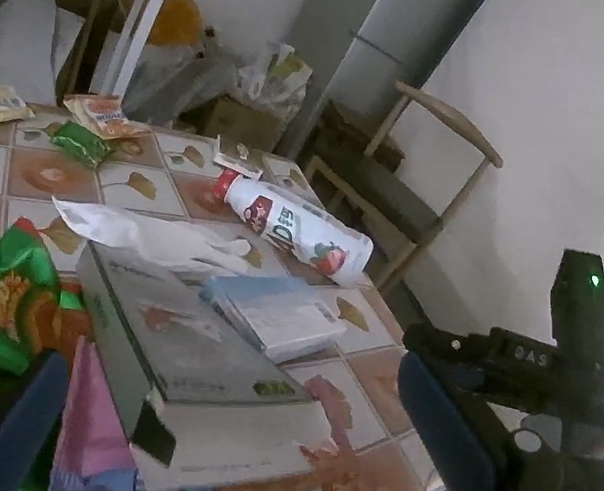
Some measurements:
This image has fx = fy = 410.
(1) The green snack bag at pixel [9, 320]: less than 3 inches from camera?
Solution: No.
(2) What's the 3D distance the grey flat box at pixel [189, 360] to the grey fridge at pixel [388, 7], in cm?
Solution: About 190.6 centimetres.
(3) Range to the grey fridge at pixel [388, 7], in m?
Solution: About 1.631 metres.
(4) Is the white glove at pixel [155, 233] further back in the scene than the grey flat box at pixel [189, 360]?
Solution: Yes.
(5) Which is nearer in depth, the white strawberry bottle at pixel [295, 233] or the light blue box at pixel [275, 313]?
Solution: The light blue box.
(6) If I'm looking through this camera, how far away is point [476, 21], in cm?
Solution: About 166.0 centimetres.
